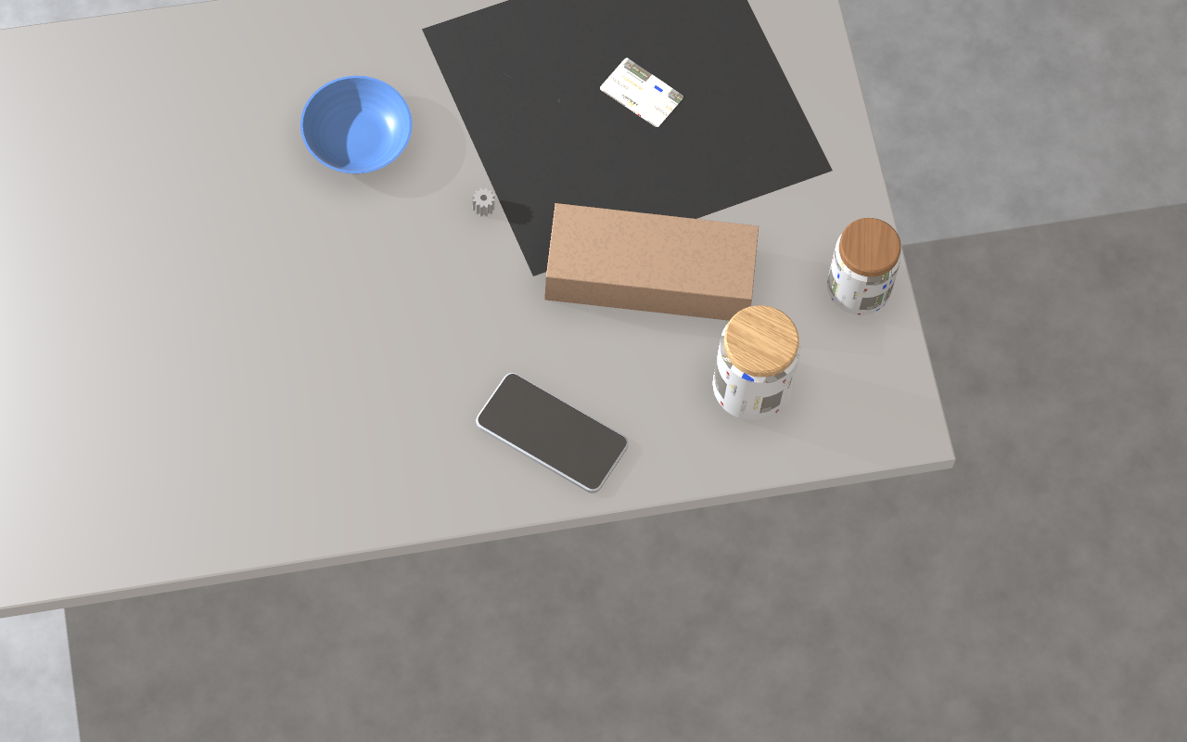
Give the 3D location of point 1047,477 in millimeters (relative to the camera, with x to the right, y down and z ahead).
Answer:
(606, 142, 4047)

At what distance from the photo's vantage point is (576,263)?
3.407 m

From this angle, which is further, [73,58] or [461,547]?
[461,547]

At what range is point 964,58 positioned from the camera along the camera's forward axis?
14.143ft

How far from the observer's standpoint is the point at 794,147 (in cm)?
354.9

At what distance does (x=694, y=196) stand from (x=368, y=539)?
1.853ft

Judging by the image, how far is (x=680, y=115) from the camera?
11.682 feet

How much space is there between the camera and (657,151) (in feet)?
11.612

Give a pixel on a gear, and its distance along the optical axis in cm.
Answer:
[483,201], 347.7 cm

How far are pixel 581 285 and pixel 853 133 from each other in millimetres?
398

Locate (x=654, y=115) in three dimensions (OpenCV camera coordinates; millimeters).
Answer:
(71, -300, 3558)

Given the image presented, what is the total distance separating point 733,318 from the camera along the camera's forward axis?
3.310m

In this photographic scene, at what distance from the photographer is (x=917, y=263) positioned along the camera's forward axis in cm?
417.2

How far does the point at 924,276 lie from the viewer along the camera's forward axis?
163.94 inches

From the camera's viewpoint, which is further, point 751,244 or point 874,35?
point 874,35

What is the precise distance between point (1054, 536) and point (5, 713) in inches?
54.50

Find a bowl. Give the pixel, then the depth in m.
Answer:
(356,124), 3.533 m

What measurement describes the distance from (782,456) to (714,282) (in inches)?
8.26
